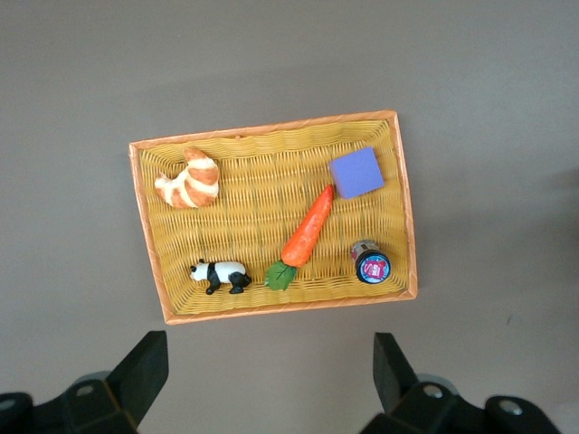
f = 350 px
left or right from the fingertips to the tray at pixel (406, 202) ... Right.
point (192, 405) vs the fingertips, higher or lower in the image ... Lower.
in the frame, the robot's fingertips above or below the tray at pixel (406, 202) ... Below.
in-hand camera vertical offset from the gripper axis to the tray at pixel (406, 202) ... Up: 58mm.
